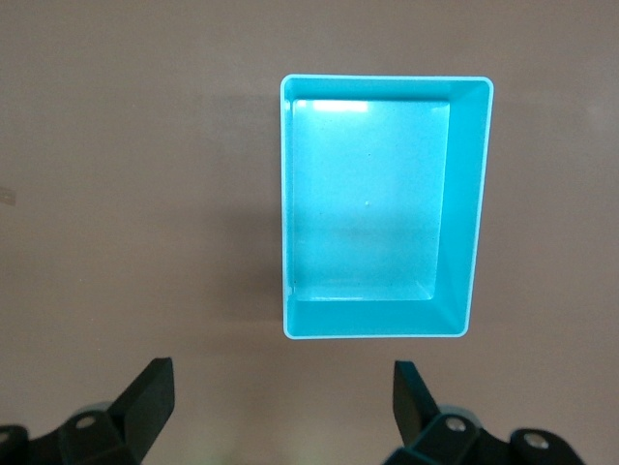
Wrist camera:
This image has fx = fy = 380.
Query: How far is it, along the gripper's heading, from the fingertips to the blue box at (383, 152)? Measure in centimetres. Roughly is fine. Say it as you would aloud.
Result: thirty-eight centimetres
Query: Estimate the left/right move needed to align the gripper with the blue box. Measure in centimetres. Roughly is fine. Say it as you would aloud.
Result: twelve centimetres right
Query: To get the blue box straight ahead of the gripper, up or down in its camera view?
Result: up
